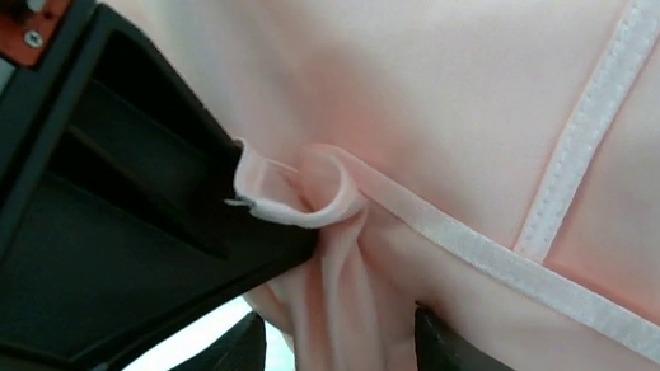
What distance is the cloth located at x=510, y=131 from the camera at?

118 mm.

Operator question: is the cloth on the right of the gripper? (yes/no)

Yes.

